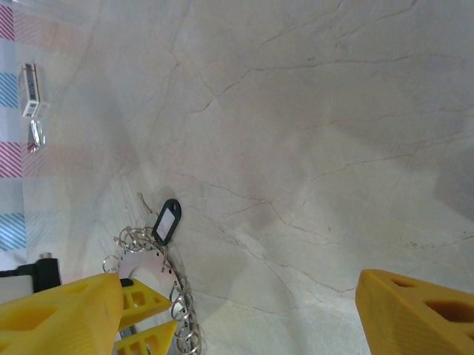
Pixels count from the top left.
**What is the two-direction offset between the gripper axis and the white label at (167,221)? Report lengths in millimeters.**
left by 60 millimeters and down by 73 millimeters

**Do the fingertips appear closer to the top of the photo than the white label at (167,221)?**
no

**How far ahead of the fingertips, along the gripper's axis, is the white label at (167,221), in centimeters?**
14.3 centimeters

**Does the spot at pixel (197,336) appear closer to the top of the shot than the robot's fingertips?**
no

